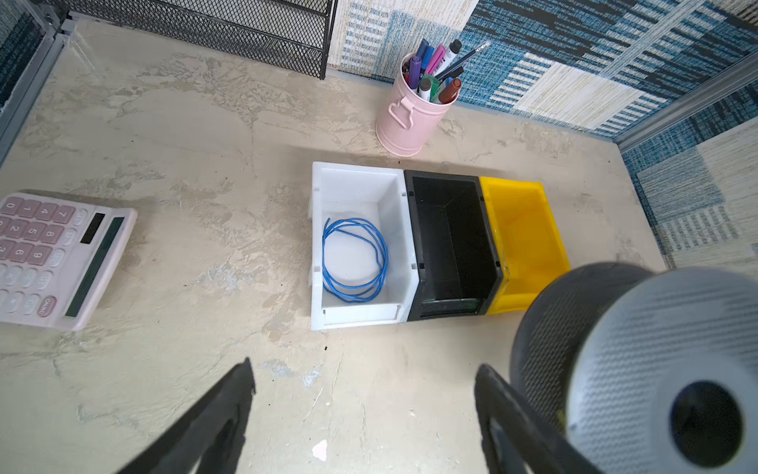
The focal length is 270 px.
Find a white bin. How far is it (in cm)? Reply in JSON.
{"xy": [351, 191], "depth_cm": 37.5}
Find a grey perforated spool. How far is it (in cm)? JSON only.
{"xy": [675, 336], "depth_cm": 18.5}
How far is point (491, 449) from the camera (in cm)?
8.6
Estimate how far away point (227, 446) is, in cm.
7.7
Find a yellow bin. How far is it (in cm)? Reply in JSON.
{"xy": [522, 222], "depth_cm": 42.9}
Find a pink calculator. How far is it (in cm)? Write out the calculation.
Location: (61, 239)
Edge pixels: (51, 326), (69, 201)
Apparent size = sqrt((69 - 51)^2 + (326 - 201)^2) = 126 px
Physical size: about 12.4 cm
Depth = focal length * physical size / apparent size = 270 * 12.4 / 126 = 26.6 cm
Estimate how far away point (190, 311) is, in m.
0.305
